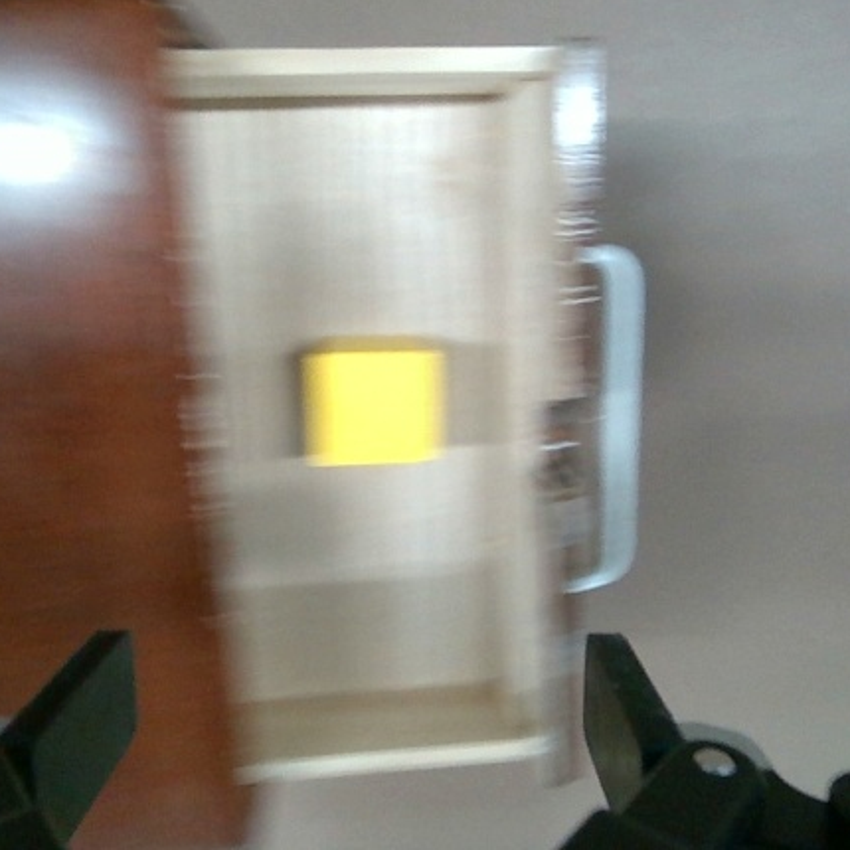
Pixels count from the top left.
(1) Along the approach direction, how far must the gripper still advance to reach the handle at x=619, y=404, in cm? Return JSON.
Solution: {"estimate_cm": 34.6}
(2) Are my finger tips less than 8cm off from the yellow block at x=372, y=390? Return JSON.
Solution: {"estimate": false}
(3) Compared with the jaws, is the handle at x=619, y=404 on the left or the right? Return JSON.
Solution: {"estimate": "right"}
